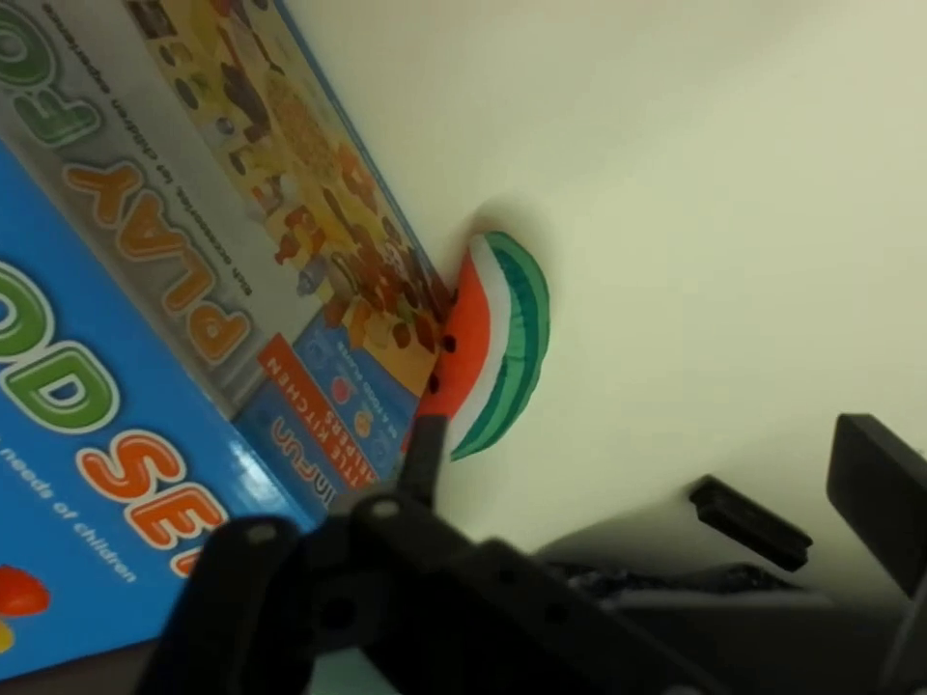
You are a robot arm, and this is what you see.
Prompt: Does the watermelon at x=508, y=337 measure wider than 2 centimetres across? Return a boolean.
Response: True

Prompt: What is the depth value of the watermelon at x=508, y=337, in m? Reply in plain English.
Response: Measured from the camera, the watermelon at x=508, y=337 is 0.311 metres away.

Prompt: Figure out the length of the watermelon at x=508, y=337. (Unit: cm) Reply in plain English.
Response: The length of the watermelon at x=508, y=337 is about 10.7 centimetres.

